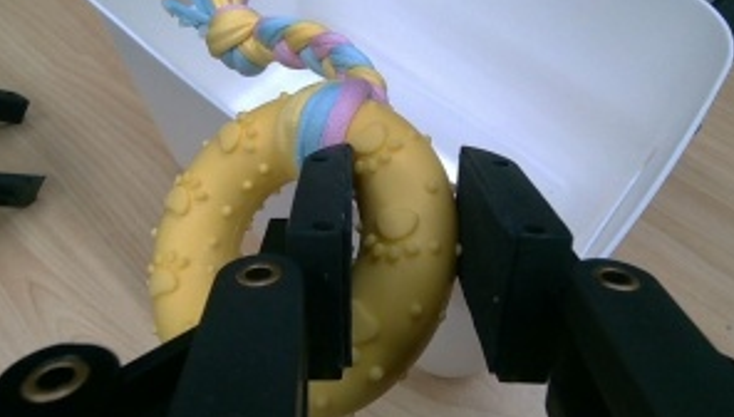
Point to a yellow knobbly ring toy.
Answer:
(209, 237)

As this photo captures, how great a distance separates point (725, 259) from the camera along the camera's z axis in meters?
0.333

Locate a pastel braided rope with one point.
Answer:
[264,35]

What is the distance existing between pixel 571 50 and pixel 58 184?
32.8 cm

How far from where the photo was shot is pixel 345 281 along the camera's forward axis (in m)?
0.078

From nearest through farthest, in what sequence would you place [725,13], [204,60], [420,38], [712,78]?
[712,78] < [204,60] < [420,38] < [725,13]

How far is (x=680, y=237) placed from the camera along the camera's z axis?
0.340 metres

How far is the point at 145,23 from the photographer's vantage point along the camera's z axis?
28.6 cm

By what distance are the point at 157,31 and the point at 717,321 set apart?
1.177 feet

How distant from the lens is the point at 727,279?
1.071 ft

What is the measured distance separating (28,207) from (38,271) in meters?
0.048

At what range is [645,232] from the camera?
0.340 metres

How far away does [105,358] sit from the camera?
0.062 meters

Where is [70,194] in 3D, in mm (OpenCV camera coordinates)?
(-193, -9, 347)

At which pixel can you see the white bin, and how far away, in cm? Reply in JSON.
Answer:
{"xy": [628, 26], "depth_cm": 25.9}

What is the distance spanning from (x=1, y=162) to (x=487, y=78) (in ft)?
1.086

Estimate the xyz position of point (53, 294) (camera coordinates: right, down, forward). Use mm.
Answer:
(-183, 50, 314)

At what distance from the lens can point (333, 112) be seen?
10.9 centimetres

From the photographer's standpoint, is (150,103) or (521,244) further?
(150,103)

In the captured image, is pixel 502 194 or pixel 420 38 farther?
pixel 420 38
